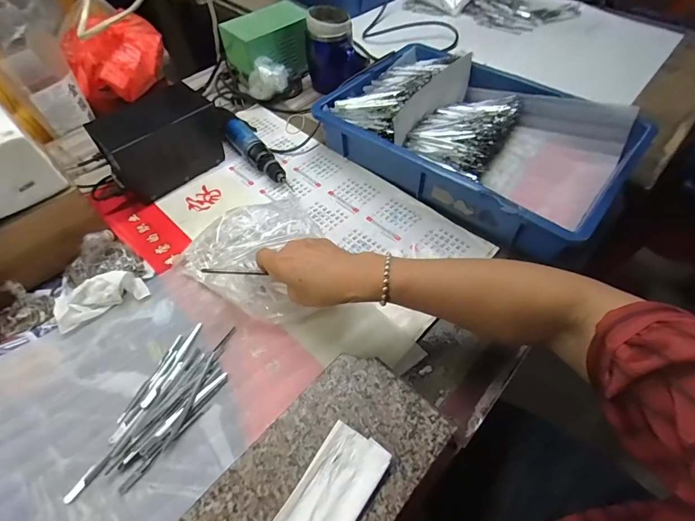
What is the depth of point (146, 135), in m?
0.523
